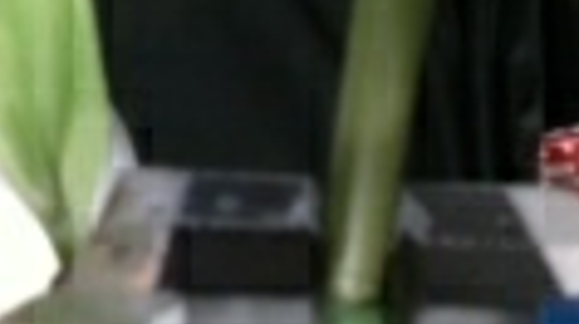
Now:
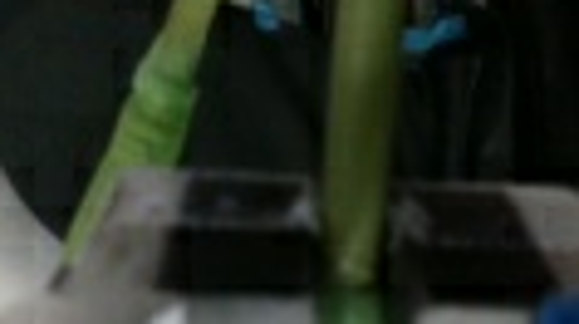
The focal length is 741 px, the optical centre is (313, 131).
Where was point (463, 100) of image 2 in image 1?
[489, 4]
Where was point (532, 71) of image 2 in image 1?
out of view
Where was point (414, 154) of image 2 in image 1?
[439, 67]
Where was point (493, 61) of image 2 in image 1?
out of view
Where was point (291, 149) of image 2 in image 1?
[311, 68]
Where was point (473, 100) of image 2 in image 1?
[499, 4]
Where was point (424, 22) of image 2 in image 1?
out of view
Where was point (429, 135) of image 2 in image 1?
[454, 46]
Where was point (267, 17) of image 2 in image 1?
out of view
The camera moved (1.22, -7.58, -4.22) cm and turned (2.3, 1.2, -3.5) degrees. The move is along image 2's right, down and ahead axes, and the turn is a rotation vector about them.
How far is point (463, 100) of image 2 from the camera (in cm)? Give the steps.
Match in image 1: (489, 4)
Lens distortion: small
Without the rotation = (489, 4) rotated by (-2.3, -1.2, 3.5) degrees = (478, 45)
Shift in y = 45 - 100 = -55 px
Pixels from centre = 45 - 131 = -86 px
Depth = (focal length * move down - pixels from centre * move ahead) / shift = (741 * (-7.58) - (-86) * (-4.22)) / (-55) = (-5616.78 - 362.92) / (-55) = -5979.7 / (-55) = 108.7 cm
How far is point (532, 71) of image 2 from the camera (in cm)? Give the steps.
Match in image 1: out of view, so can't triangulate
Depth by eye ~ 164.2 cm
